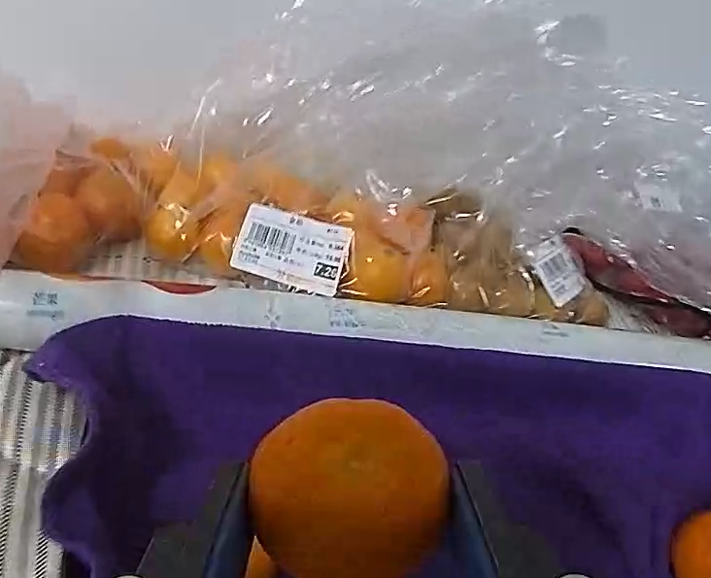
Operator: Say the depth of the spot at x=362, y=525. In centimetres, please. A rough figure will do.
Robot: 10 centimetres
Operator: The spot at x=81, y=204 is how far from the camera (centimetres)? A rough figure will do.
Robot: 29 centimetres
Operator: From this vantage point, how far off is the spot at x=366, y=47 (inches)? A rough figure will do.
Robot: 13 inches
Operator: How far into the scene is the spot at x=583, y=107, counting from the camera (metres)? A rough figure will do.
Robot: 0.36 metres
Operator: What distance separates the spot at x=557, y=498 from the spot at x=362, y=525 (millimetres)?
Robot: 184 millimetres
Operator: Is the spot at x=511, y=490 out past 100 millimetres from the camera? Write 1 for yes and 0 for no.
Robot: 1
